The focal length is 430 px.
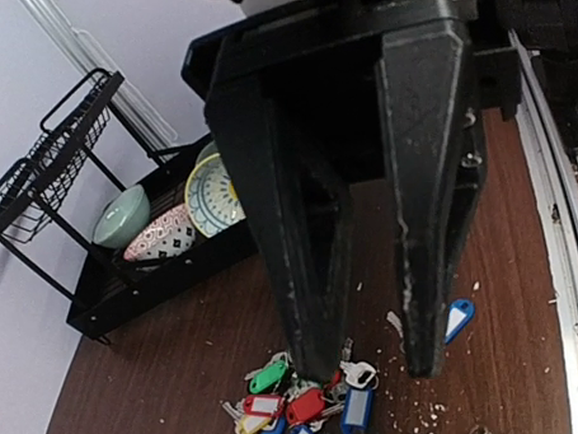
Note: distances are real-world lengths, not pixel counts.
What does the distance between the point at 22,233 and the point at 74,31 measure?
0.423m

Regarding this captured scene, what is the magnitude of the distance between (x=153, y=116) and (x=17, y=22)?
36.0cm

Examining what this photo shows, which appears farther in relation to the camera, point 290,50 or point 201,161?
point 201,161

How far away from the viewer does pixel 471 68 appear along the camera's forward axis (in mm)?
91

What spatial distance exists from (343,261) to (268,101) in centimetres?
5.5

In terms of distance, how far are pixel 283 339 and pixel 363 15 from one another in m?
0.365

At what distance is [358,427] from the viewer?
30.9 centimetres

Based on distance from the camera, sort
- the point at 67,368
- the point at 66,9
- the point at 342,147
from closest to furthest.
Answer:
the point at 342,147, the point at 67,368, the point at 66,9

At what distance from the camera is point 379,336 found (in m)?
0.360

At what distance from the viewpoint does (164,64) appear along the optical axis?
0.779 meters

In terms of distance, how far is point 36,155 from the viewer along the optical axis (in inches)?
25.06

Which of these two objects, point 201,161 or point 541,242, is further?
point 201,161

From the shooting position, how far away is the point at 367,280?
1.341ft

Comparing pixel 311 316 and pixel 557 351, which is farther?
pixel 557 351

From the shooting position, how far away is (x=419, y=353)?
0.086 m

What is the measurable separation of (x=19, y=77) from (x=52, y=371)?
51.5 cm

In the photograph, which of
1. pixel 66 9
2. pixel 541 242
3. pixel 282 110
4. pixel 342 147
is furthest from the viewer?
pixel 66 9

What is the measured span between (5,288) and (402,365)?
601 millimetres

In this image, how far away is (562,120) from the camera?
0.382 meters

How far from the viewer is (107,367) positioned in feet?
1.847

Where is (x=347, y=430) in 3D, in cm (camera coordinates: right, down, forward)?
(4.3, 17.1, 31.2)

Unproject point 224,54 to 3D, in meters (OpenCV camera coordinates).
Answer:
(-0.020, -0.047, 0.119)

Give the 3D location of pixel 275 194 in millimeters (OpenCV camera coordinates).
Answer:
(-3, -5, 102)
